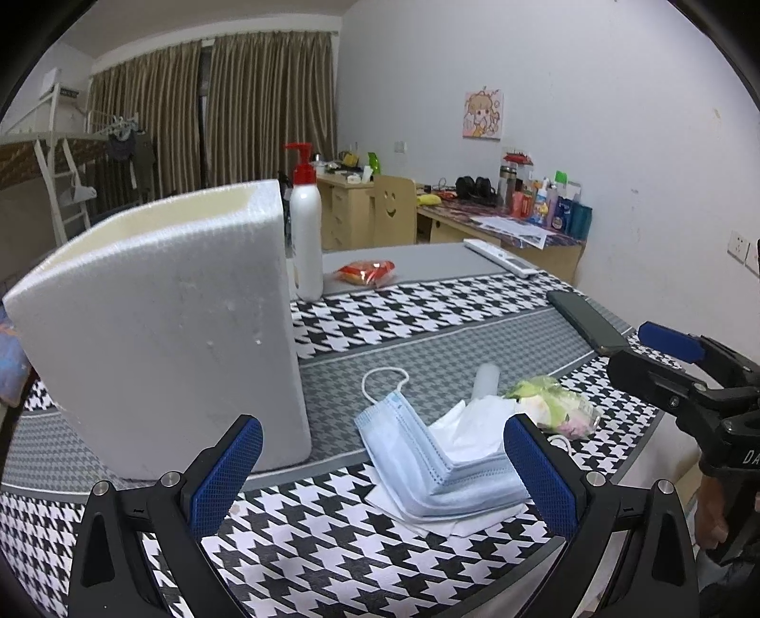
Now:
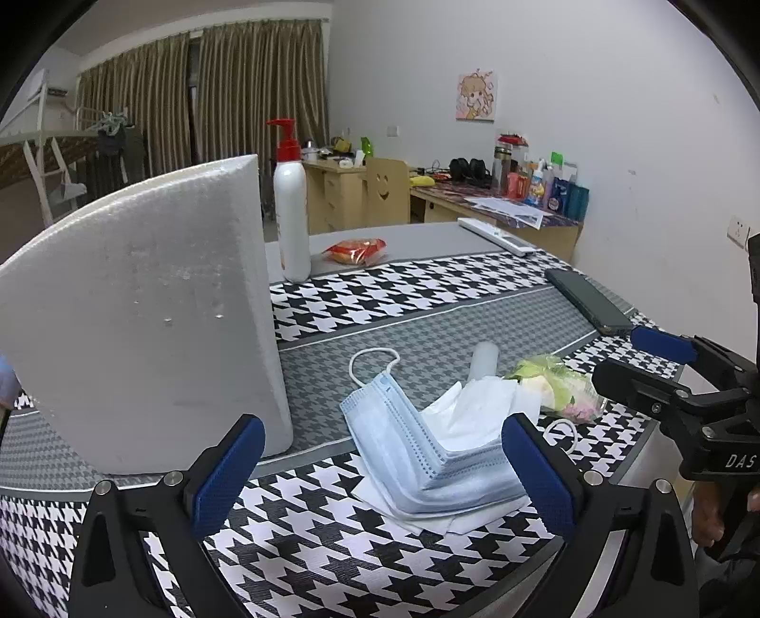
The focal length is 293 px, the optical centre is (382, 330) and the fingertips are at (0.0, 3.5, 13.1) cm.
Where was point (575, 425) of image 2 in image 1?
[569, 441]
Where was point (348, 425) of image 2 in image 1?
[362, 438]
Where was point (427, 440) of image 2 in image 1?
[435, 451]
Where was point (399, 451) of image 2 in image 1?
[410, 461]
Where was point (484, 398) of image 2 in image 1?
[485, 415]
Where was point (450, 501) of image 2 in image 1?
[454, 506]
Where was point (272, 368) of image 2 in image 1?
[298, 386]
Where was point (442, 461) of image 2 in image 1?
[449, 469]
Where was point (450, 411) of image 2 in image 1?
[454, 427]
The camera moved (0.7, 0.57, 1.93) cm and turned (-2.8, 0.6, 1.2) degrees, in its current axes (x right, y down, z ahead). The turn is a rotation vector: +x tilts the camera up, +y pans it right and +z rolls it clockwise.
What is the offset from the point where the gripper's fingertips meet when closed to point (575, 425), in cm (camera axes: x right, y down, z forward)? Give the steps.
Same point in image 1: (569, 441)
Lens distortion: too large to triangulate
Depth by eye ≈ 18.8 cm
Right of the camera ≈ 15.4 cm
Down from the camera ≈ 7.6 cm
Offset = (right, down, depth) - fingertips = (15.4, 7.6, 18.8) - (0.0, 3.5, 13.1) = (15.4, 4.1, 5.7) cm
Between the fingers? no
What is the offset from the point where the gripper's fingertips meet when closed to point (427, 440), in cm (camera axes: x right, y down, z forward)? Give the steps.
Same point in image 1: (435, 451)
Lens distortion: small
Corrected for the turn = (435, 451) rotated by (2.8, -0.6, -1.2) degrees = (433, 433)
Parallax in y = 433 - 440 = -7 px, too small to triangulate
Depth by eye ≈ 12.9 cm
Right of the camera ≈ 2.1 cm
Down from the camera ≈ 5.1 cm
Offset = (right, down, depth) - fingertips = (2.1, 5.1, 12.9) - (0.0, 3.5, 13.1) = (2.1, 1.6, -0.2) cm
Between the fingers? maybe
